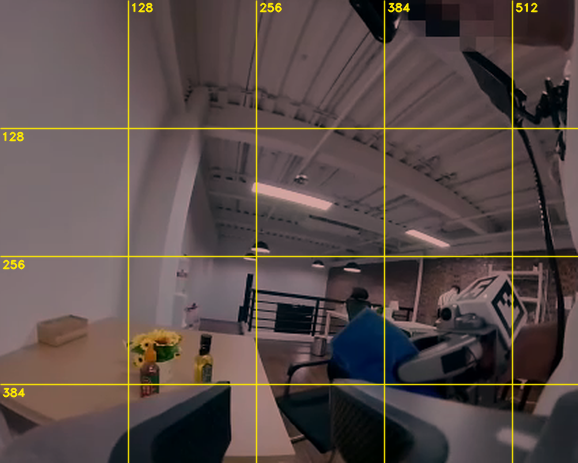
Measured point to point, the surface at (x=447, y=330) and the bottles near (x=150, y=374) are 25.1 in apart.
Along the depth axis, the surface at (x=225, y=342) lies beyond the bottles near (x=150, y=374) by 26.1 in.
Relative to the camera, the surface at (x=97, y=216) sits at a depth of 35.4 in.
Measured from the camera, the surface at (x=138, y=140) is 48.2 in away.
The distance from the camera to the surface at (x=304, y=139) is 86.5 in.
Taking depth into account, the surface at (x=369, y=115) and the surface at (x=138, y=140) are 81.7 in apart.
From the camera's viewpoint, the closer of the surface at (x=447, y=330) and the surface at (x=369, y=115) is the surface at (x=447, y=330).
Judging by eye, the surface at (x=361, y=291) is 117.5 in from the camera.
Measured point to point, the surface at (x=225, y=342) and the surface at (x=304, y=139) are 81.5 in apart.
